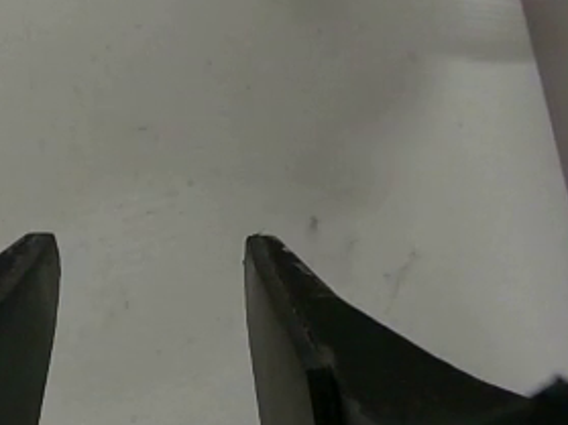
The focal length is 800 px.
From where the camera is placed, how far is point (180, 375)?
311 mm

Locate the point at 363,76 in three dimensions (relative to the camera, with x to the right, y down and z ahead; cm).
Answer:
(4.4, -7.9, 46.3)

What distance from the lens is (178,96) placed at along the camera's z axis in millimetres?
334

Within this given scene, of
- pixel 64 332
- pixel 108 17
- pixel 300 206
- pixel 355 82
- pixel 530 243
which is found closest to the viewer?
pixel 64 332

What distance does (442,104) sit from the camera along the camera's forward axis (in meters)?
0.540

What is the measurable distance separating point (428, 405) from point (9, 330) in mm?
66

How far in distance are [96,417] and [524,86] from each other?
0.505 metres

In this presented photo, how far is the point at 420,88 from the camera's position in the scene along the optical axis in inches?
20.43

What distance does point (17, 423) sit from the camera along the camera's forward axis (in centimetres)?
11.9

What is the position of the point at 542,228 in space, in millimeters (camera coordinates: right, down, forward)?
(197, 11, 647)

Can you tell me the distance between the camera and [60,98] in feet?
0.924

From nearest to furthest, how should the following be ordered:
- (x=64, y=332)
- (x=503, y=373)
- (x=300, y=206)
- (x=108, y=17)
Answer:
1. (x=64, y=332)
2. (x=108, y=17)
3. (x=300, y=206)
4. (x=503, y=373)

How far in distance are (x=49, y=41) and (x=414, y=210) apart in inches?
10.49

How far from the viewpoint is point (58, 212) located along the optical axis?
0.274 m

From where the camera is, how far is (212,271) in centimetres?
33.4

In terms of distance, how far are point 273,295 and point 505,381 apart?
1.536 feet

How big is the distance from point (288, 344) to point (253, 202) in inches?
10.39

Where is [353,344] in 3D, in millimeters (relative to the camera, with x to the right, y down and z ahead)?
(8, 15, 93)

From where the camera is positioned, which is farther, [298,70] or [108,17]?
[298,70]

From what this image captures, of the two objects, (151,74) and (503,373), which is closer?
(151,74)

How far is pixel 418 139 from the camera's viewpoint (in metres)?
0.505

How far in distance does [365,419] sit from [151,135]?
0.264m
